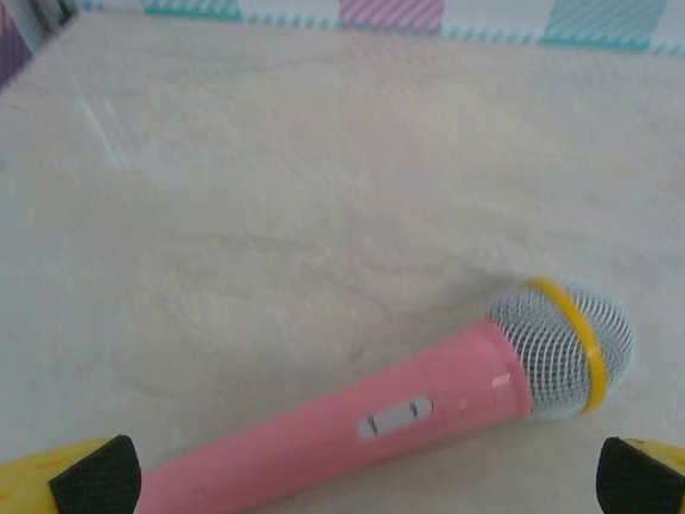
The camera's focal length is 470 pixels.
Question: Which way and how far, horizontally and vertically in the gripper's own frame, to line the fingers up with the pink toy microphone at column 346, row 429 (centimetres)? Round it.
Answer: 1 cm to the left, 4 cm down

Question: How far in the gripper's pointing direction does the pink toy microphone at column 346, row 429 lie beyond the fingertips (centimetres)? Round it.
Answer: 5 cm

